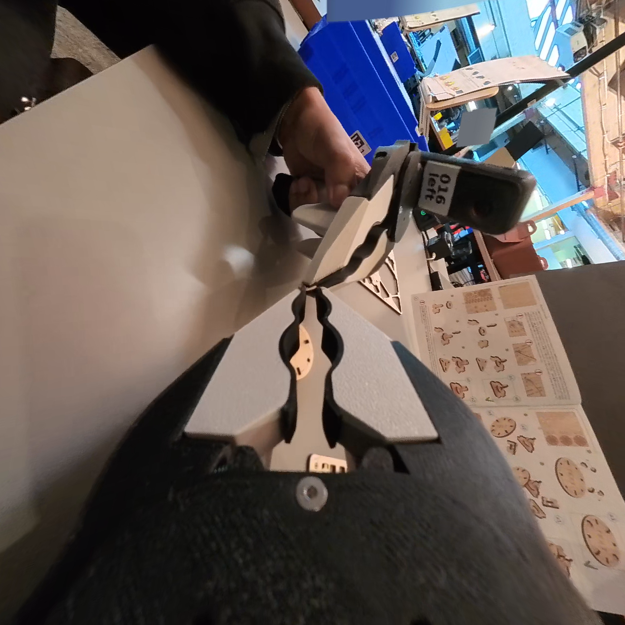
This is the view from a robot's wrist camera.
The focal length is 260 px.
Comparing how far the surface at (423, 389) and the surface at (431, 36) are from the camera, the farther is the surface at (431, 36).
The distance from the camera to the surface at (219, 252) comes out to 19.4 cm.
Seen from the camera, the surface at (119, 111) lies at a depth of 17.1 cm.
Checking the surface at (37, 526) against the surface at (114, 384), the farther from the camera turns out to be the surface at (114, 384).
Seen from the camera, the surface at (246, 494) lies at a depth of 5.0 cm.
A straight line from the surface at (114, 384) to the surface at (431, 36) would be 668.6 cm long.
